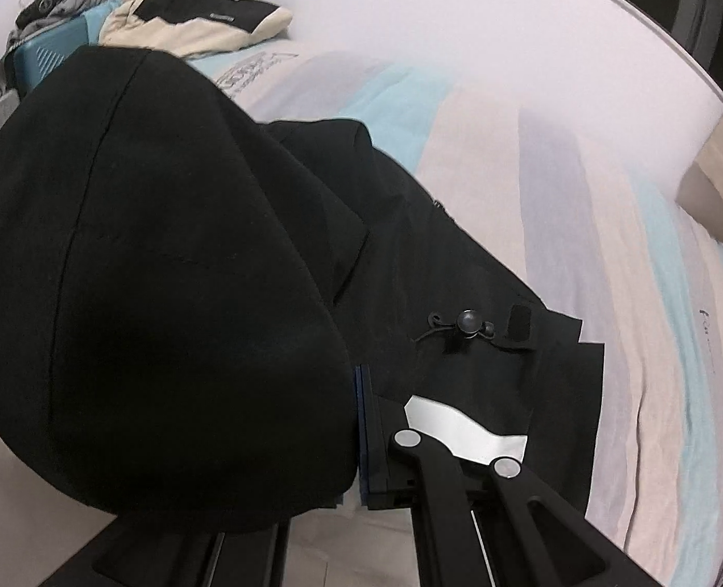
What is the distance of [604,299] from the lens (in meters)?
0.29

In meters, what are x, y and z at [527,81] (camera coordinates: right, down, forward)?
(0.376, -0.473, 0.522)

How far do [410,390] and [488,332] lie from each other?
0.07m

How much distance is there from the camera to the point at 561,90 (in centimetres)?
50.2

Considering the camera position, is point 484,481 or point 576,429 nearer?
point 484,481

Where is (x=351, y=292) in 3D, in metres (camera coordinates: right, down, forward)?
(-0.006, -0.001, 0.200)

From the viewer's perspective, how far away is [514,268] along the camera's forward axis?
0.956 feet

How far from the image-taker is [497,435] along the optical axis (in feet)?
0.57

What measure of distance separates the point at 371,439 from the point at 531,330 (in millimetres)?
187

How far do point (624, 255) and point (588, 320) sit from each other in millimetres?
184

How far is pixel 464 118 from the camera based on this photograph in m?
0.46

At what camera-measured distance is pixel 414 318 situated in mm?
208

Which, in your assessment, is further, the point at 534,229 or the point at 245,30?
the point at 245,30

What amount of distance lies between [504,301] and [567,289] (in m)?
0.12

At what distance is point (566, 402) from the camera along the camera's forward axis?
0.594 ft

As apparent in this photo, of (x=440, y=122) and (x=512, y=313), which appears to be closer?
(x=512, y=313)

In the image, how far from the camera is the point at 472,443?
0.547 feet
